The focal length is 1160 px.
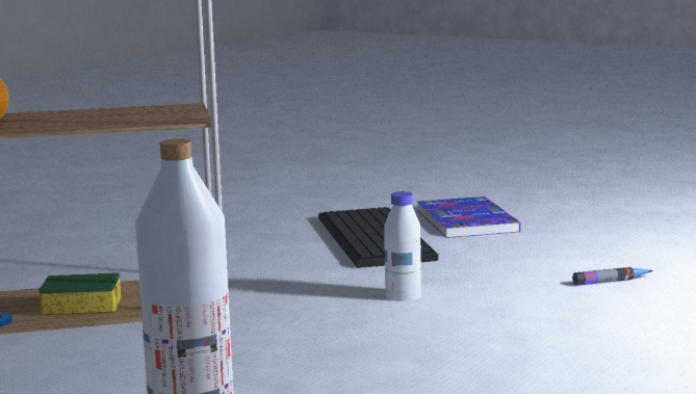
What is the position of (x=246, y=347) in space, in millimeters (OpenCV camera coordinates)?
(-128, 189, 1454)

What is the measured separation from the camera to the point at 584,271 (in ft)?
5.451

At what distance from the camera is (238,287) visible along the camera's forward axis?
66.55 inches

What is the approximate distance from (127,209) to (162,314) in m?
1.044

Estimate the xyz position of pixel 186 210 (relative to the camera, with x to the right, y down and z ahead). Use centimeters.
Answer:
(-15.6, 1.3, 112.6)

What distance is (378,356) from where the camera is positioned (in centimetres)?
141.5

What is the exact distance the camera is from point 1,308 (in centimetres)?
160.9

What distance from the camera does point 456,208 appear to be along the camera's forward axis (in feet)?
6.692

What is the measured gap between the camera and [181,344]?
1147 mm

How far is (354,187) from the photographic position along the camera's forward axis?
7.507 ft

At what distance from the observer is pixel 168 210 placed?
1.124m

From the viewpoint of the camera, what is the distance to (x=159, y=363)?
45.60 inches

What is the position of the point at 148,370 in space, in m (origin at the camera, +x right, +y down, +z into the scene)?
(-0.202, 0.176, 1.176)
